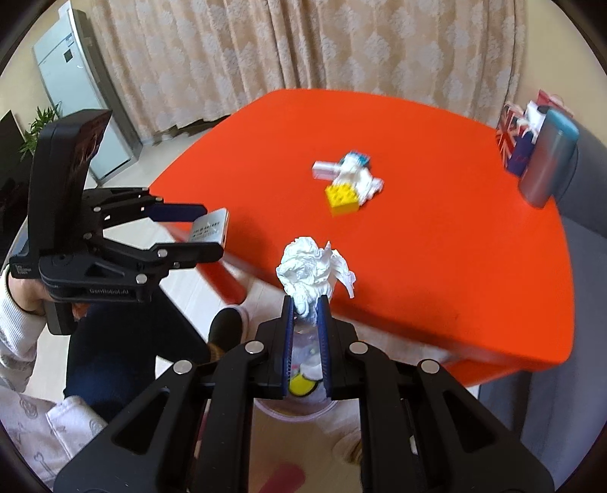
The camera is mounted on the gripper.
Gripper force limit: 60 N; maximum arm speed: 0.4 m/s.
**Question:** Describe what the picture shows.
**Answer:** A gripper holds a crumpled white tissue above a bin beside an orange-red table, while a person holds another black gripper on the left.

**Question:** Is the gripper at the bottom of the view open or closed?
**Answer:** It is mostly closed, with its fingers pinched around a crumpled white tissue.

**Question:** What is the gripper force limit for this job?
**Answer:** The gripper force limit is 60 N.

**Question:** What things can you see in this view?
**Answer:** There is an orange-red table, crumpled white tissue, a yellow block, a metallic bottle with a blue top, a bin, patterned curtains, a grey sofa and a second gripper held by a hand.

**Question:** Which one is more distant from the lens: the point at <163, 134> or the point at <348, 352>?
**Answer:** point at <163, 134>

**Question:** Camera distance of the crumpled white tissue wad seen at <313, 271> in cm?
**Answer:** 13.0

